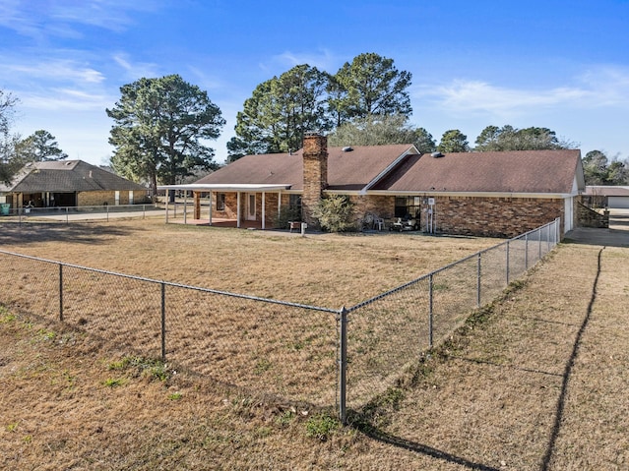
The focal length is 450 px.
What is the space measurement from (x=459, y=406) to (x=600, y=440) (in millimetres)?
1311

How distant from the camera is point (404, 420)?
4.63 metres

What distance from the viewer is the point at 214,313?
8.30 meters

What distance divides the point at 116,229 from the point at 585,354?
22.7m

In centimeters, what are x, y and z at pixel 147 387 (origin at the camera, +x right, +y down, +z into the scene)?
(-203, 185, 545)

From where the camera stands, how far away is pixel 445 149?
66147 millimetres

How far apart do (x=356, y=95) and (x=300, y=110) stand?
6735 mm

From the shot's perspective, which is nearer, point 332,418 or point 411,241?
point 332,418

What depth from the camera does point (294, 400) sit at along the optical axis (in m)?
5.04

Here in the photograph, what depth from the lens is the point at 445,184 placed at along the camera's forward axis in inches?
889

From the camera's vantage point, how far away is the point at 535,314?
8.29 meters

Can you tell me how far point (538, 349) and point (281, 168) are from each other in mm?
24123

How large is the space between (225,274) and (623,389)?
8895mm

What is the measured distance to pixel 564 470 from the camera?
3.81 metres

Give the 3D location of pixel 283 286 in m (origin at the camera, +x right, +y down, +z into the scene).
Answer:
(-0.71, 1.19, 10.41)

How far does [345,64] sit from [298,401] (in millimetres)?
55056

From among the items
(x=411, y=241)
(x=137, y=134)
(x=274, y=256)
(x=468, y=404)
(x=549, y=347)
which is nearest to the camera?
(x=468, y=404)

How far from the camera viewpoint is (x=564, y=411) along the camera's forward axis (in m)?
4.80

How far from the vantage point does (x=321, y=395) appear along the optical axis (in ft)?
17.0

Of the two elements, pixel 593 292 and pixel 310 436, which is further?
pixel 593 292

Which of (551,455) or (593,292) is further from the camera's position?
(593,292)

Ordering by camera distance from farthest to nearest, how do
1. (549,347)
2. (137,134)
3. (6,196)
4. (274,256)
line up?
(137,134)
(6,196)
(274,256)
(549,347)

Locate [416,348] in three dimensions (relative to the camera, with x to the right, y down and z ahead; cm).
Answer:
(149, 165, 654)
